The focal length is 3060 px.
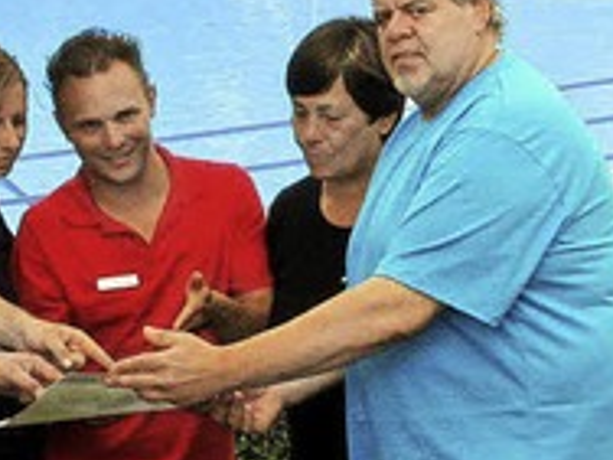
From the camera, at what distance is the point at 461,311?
170 inches

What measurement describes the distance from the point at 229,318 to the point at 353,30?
536 mm

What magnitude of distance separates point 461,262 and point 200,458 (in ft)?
3.31

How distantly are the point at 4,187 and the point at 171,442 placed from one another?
9.14m

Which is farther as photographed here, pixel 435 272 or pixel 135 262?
pixel 135 262

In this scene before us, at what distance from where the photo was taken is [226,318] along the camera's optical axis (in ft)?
16.8

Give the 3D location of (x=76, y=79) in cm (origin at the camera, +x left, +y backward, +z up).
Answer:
(38, -506, 25)

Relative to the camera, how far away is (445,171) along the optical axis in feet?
14.2

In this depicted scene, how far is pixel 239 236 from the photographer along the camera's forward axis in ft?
17.2

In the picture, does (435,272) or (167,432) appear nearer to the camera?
(435,272)

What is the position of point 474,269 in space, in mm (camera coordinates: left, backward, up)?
(-233, -4286, -54)

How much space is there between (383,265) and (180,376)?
1.28 ft

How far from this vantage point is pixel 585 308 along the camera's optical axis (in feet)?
14.3

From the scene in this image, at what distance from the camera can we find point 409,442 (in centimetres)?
444

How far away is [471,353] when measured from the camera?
437 centimetres

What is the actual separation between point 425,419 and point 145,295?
0.84 meters

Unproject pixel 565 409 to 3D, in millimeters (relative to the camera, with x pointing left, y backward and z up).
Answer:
(-363, -4350, -252)

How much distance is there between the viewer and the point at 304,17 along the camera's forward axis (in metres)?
21.8

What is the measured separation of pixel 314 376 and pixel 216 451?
1.48ft

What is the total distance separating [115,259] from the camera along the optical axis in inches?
202
